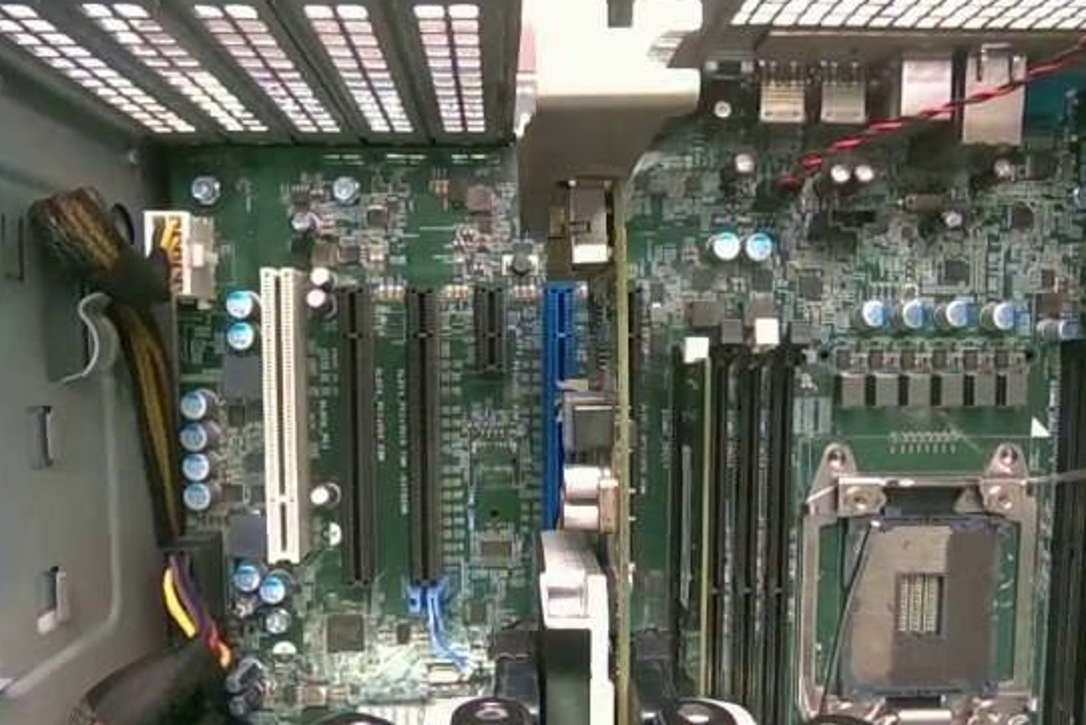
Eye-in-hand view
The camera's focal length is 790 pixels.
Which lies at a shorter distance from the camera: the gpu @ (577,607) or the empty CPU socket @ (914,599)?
the gpu

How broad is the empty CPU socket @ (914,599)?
about 77 mm

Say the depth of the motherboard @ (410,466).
about 243 mm

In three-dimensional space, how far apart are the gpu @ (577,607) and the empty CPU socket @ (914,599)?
about 166 mm

